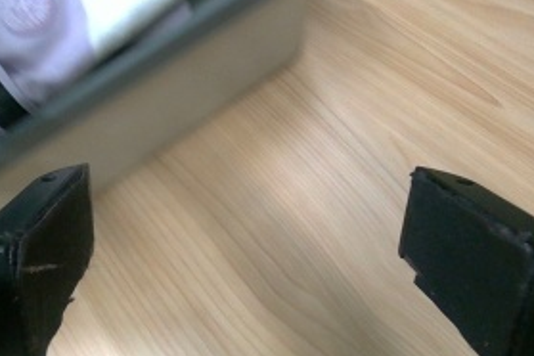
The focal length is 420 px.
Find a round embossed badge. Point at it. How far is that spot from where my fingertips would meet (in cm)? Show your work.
Where the fingertips would meet: at (239, 196), depth ≈ 11.2 cm
Round embossed badge: at (27, 12), depth ≈ 23.0 cm
Ahead = object depth - fingertip depth = 23.0 - 11.2 = 11.8 cm
Right of the fingertips ≈ -10.8 cm
Down from the fingertips ≈ -9.5 cm
Straight-line distance = √(ahead² + right² + down²) = √(11.8² + (-10.8)² + (-9.5)²) = 18.6 cm
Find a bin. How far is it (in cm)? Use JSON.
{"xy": [148, 94], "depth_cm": 20.9}
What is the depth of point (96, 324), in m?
0.224
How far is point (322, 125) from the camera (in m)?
0.251
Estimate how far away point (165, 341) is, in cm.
21.4
